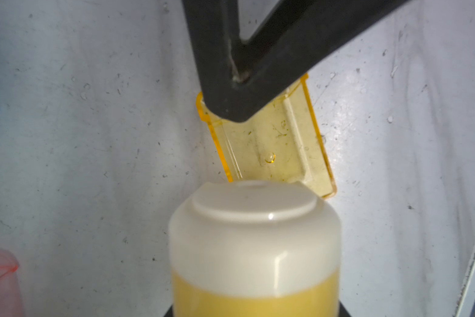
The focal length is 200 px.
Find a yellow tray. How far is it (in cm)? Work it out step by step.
Pixel: (278, 146)
Endpoints: (219, 156), (319, 131)
Apparent size = sqrt((319 - 219)^2 + (156 - 131)^2) = 103 px
Real size: about 5.9 cm
Depth = focal length * real size / apparent size = 200 * 5.9 / 103 = 11.5 cm
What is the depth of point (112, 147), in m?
0.115
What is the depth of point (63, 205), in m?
0.116
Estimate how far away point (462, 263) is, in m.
0.132
